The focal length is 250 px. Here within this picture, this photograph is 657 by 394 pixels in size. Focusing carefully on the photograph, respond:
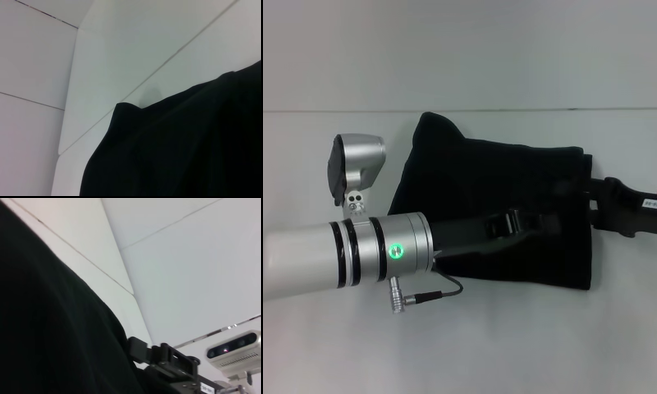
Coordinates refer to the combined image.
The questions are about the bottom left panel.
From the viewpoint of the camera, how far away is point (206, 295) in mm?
741

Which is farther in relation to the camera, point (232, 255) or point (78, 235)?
point (232, 255)

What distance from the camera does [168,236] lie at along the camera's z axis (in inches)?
32.39

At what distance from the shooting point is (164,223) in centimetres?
83.7

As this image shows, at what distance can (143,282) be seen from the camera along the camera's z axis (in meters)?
0.819

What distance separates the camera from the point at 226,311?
713mm

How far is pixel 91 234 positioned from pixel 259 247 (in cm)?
47.4

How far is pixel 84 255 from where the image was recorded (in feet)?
1.677

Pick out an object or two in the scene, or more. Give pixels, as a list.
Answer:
- shirt (49,333)

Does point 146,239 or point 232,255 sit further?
point 146,239

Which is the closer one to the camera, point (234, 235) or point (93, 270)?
point (93, 270)

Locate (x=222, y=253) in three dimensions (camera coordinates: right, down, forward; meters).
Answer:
(0.285, -0.134, 0.748)

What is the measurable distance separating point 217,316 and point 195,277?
0.438 feet

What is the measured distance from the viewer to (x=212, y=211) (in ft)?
2.578

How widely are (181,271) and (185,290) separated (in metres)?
0.063

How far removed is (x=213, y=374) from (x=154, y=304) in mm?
263

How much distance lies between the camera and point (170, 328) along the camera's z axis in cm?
75.8

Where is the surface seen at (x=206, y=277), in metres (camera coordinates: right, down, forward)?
(0.239, -0.061, 0.750)
